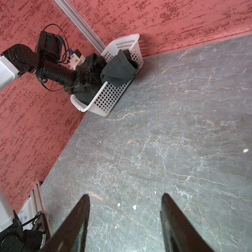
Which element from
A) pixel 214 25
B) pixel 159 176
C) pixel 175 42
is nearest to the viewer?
pixel 159 176

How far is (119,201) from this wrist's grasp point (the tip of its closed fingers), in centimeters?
29.7

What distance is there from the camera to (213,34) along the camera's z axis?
0.433 m

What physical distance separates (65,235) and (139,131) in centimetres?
37.8

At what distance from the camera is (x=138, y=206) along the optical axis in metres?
0.324

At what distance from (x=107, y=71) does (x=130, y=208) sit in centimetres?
38.9

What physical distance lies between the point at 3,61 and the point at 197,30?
56.1 cm

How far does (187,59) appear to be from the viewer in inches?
17.83

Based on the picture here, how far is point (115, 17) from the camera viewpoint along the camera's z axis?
22.25 inches

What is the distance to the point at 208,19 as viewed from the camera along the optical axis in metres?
0.402

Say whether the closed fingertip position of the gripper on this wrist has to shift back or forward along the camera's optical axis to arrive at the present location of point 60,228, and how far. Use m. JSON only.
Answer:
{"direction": "back", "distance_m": 0.029}

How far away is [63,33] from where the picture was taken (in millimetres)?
662

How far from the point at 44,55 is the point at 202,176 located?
51.1 centimetres

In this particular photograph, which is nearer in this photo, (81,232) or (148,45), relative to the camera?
(81,232)

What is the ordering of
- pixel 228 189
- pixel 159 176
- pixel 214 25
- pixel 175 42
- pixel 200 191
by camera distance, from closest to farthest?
pixel 228 189, pixel 200 191, pixel 159 176, pixel 214 25, pixel 175 42

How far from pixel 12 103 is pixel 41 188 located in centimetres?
38.3

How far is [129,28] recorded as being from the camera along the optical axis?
57.7cm

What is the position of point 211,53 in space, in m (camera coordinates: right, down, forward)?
(0.240, -0.190, 0.399)

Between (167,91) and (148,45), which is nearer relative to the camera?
(167,91)

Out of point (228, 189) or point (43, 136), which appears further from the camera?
point (43, 136)

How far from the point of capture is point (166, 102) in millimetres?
421

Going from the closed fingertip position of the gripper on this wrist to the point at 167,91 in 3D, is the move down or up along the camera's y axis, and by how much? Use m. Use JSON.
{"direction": "up", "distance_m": 0.149}

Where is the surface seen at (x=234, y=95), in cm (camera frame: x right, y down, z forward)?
(23.0, -6.0, 30.6)

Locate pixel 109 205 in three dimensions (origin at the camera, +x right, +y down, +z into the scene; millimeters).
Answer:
(-44, 194, 374)

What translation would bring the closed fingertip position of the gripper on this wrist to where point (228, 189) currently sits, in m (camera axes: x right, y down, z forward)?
(0.172, 0.050, 0.145)

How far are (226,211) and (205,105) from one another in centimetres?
20.4

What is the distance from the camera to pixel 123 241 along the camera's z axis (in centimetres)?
30.8
